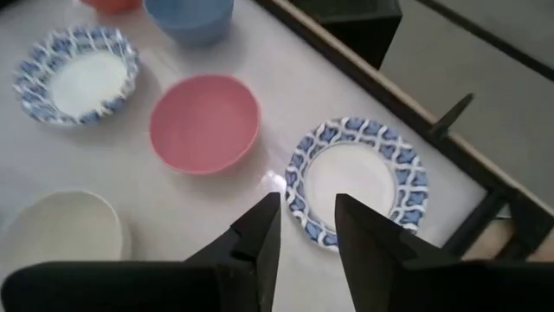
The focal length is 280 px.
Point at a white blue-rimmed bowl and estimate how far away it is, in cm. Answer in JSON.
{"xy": [75, 74], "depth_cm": 45.5}
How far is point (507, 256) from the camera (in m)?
0.340
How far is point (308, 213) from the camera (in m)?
0.369
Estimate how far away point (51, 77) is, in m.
0.446
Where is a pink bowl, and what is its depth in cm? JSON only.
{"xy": [204, 120], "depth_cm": 41.6}
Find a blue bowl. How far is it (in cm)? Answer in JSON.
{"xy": [209, 22], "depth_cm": 43.8}
